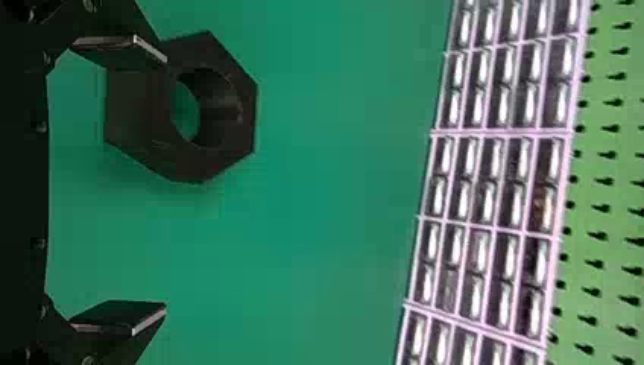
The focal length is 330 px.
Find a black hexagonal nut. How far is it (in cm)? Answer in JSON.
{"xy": [142, 131], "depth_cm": 17.7}
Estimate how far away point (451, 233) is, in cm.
58.4
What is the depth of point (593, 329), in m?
0.562
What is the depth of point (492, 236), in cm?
54.3
